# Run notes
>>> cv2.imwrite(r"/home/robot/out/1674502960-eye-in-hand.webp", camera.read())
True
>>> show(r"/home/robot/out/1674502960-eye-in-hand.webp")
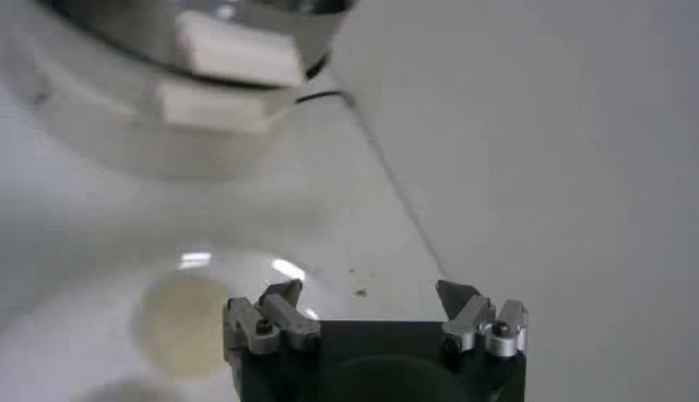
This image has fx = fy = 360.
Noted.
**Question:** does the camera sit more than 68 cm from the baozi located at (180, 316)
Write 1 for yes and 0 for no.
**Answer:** 0

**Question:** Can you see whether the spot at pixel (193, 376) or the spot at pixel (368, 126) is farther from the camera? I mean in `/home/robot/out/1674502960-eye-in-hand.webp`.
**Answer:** The spot at pixel (368, 126)

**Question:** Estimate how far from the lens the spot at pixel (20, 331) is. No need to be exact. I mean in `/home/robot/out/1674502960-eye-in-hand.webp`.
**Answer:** About 23 cm

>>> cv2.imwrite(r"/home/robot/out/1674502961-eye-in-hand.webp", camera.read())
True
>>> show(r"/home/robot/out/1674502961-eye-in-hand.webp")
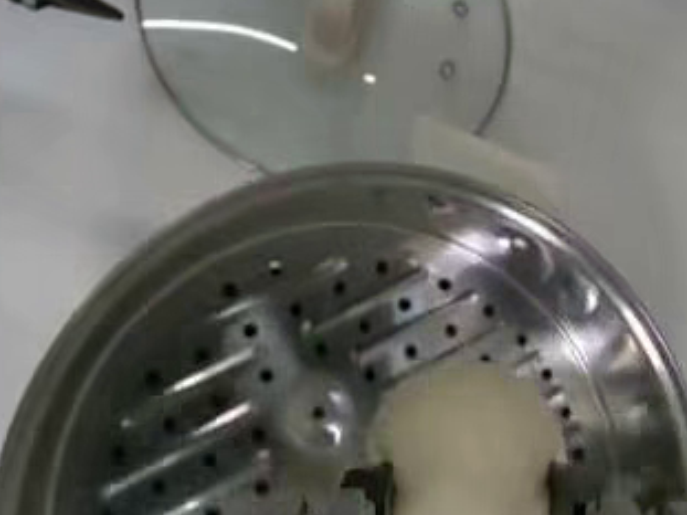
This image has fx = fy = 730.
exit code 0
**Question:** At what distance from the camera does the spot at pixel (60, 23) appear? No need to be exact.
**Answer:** About 53 cm

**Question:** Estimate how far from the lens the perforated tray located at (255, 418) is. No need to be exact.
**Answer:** About 34 cm

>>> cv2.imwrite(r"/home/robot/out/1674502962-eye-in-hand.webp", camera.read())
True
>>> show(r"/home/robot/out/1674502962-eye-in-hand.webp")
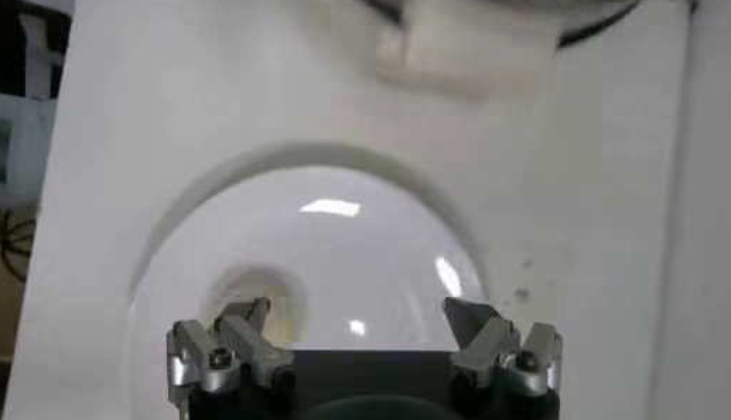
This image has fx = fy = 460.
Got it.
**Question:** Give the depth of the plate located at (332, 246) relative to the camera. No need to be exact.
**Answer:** About 41 cm

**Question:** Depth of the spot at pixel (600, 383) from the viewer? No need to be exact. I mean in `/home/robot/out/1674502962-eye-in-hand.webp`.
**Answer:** About 47 cm

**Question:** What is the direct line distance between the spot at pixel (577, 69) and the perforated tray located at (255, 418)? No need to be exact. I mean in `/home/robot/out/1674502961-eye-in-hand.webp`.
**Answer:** About 41 cm

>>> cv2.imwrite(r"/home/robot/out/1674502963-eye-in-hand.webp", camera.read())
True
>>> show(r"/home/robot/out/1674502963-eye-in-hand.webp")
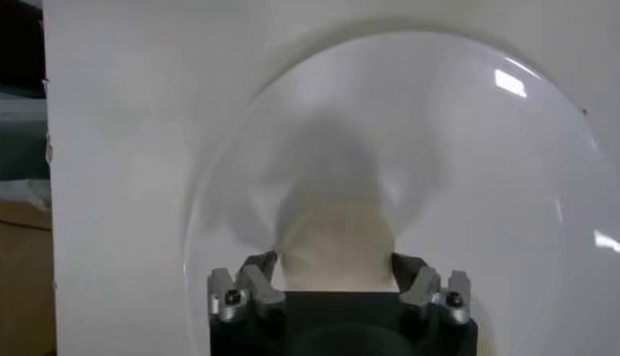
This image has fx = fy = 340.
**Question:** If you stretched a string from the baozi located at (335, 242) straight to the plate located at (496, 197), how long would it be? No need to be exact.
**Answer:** About 13 cm

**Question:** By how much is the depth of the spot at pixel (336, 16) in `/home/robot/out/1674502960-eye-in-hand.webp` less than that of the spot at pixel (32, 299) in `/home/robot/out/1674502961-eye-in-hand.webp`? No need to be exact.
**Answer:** 23 cm

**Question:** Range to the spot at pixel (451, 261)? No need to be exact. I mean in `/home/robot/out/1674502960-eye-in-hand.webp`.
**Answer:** About 49 cm

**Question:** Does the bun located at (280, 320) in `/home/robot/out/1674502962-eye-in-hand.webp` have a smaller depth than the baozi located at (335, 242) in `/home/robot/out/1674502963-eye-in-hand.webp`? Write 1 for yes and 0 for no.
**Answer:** 0

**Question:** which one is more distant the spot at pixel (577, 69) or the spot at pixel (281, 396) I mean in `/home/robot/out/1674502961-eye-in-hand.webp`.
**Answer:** The spot at pixel (577, 69)

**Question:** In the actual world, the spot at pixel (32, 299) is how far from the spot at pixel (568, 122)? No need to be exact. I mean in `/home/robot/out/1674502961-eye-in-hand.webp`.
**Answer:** About 41 cm

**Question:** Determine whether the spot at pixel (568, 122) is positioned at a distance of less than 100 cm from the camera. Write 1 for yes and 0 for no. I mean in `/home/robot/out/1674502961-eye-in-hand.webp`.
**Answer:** 1

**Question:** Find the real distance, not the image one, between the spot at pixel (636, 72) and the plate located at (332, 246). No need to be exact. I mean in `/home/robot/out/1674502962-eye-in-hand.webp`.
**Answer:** About 36 cm

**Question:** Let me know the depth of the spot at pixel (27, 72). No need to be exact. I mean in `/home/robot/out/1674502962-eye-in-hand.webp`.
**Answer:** About 80 cm

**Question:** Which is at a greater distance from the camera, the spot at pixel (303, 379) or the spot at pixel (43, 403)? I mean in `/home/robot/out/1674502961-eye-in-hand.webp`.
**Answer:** The spot at pixel (303, 379)

